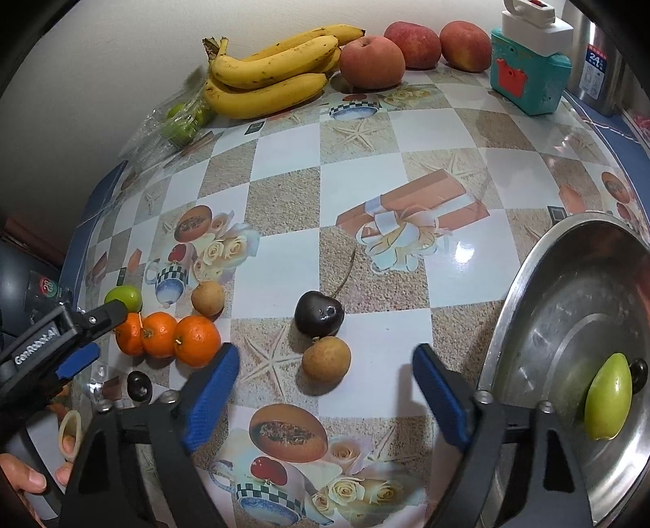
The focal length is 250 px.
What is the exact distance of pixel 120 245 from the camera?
0.855 feet

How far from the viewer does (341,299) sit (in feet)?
0.496

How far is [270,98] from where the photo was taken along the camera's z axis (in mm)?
222

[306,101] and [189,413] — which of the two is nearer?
[189,413]

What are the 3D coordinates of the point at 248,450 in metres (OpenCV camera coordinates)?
(-0.051, 0.115, 0.134)

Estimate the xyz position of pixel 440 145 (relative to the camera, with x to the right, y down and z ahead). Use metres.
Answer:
(0.095, -0.109, 0.165)

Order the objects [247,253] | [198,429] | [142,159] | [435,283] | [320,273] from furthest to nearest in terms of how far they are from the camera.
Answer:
[142,159] → [247,253] → [320,273] → [435,283] → [198,429]

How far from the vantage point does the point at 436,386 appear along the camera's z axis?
83 mm

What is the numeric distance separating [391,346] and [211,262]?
15.3cm

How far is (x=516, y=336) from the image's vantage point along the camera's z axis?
100 millimetres

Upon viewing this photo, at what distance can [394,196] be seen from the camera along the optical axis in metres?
0.163

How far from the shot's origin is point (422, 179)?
0.526 feet

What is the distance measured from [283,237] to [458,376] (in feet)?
0.472

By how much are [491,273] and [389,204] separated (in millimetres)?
82

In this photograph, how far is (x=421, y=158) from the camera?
0.166 metres

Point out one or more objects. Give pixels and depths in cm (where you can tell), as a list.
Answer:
- steel flask (601, 61)
- stemmed dark cherry (319, 317): 13.3 cm
- oranges (196, 339): 14.3 cm
- brown longan (326, 357): 11.9 cm
- steel bowl (511, 308): 9.1 cm
- teal box (528, 73)

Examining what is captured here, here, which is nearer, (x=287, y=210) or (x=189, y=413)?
(x=189, y=413)

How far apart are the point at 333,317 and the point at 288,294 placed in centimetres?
4.3
